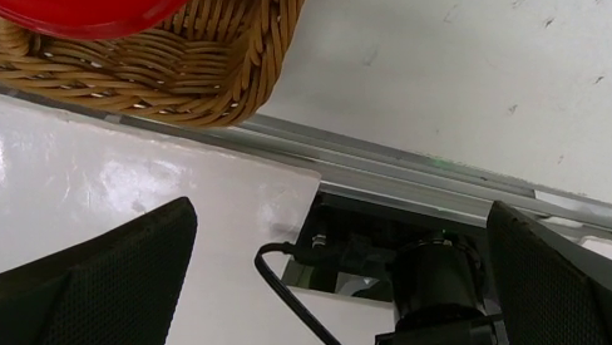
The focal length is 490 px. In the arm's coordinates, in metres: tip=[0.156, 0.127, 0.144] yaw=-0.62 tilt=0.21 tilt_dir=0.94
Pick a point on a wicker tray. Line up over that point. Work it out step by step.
Wicker tray: at (205, 68)
Going straight down, the gripper lands at: (348, 24)
Error right in the image: about -0.067 m
Error up in the image: about -0.006 m
Image right, in the arm's axes = (cos(yaw), sin(yaw)) = (cos(-0.62), sin(-0.62)) = (0.814, -0.581)
Image up, in the arm's axes = (-sin(yaw), cos(yaw)) = (0.581, 0.814)
Move = error right * image right + error up * image up = -0.067 * (0.814, -0.581) + (-0.006) * (0.581, 0.814) = (-0.058, 0.034) m
Target = tip + move = (0.156, 0.127) + (-0.058, 0.034) = (0.098, 0.161) m
Distance to move = sqrt((-0.058)^2 + 0.034^2) = 0.067 m
Lined up already (within 0.02 m)? 0.067 >= 0.02, so no
